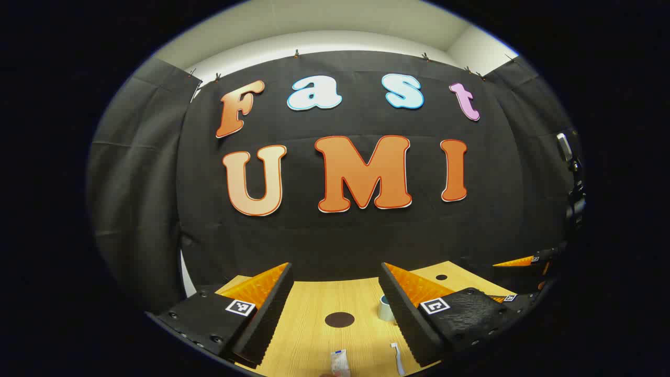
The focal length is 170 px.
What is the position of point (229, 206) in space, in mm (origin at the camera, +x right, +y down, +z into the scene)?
(-474, 73, 645)

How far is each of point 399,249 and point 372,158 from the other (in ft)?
1.506

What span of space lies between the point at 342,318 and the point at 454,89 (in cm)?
132.3

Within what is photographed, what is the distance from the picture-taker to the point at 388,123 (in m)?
0.628

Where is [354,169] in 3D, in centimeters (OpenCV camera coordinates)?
(7.7, -9.7, 62.9)

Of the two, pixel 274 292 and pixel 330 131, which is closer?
pixel 274 292

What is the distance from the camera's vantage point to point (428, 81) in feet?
1.997

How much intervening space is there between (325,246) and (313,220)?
0.138 meters

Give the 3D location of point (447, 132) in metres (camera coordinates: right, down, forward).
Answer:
(0.546, -0.325, 0.624)

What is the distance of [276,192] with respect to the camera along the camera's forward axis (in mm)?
643

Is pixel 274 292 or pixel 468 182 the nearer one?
pixel 274 292

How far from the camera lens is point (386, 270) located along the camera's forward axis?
4.79 inches

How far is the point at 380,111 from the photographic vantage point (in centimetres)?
62.6

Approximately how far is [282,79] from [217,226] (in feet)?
2.877

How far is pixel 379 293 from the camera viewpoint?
1.797ft

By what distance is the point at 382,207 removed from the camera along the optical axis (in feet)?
2.096

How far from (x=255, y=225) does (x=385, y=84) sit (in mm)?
944

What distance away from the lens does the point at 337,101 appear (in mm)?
633

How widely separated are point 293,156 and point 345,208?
1.015 feet

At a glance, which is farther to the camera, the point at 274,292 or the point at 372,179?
the point at 372,179

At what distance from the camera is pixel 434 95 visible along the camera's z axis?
24.14 inches
